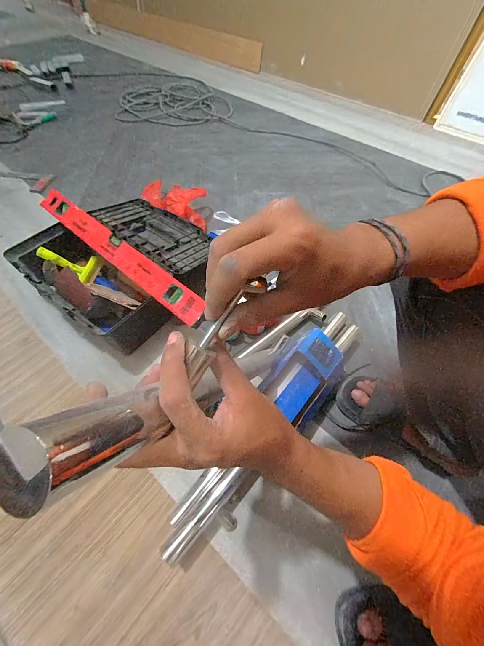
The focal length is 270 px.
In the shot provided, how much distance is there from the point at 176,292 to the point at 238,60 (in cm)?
225.2

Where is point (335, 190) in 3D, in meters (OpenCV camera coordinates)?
(0.390, -0.554, 1.116)

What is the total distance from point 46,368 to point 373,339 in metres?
0.862

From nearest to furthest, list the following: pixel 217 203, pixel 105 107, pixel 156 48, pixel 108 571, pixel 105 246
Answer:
1. pixel 108 571
2. pixel 105 246
3. pixel 217 203
4. pixel 105 107
5. pixel 156 48

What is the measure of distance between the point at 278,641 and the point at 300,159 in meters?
1.521

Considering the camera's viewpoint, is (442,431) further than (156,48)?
No

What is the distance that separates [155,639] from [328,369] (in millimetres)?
530

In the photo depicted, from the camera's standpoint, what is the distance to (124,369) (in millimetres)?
658

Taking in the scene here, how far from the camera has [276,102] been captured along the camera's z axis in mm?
1598

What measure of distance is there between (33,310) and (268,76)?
2.146 meters

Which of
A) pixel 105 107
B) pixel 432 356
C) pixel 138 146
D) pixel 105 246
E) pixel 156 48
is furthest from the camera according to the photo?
pixel 156 48

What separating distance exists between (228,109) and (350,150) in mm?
738

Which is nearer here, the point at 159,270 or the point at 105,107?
the point at 159,270

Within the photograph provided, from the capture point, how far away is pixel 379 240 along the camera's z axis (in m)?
0.220

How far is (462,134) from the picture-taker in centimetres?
138.4

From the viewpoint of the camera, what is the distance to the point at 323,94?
169.9 cm

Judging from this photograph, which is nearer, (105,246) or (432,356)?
(432,356)

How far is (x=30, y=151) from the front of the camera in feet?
4.177

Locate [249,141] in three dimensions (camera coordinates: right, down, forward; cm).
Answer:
(3.7, -89.8, 132.2)

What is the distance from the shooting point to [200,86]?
1.694 metres

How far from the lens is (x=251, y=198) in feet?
3.567

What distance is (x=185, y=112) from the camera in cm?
148.6

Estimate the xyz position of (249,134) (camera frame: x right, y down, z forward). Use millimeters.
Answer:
(38, -966, 1365)
